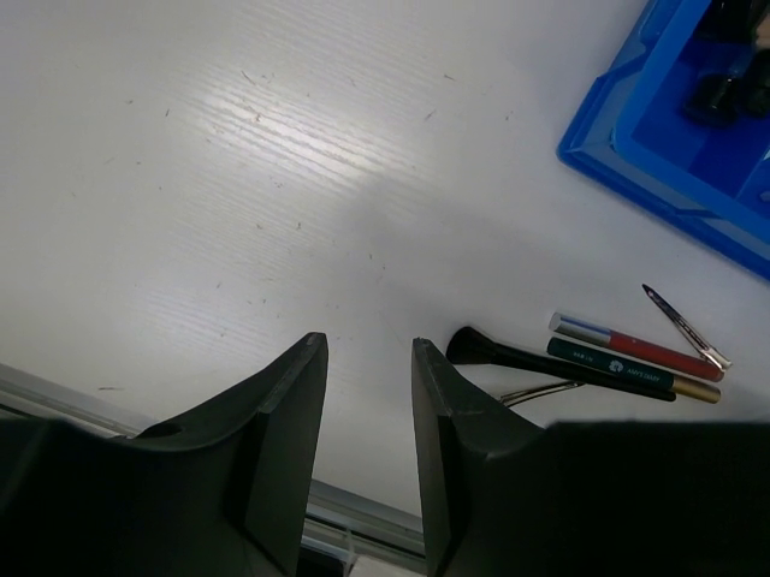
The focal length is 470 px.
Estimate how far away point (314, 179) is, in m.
0.309
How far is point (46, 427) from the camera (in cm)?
3.5
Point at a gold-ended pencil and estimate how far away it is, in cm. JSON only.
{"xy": [635, 372], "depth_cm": 33.3}
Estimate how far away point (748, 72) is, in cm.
25.3
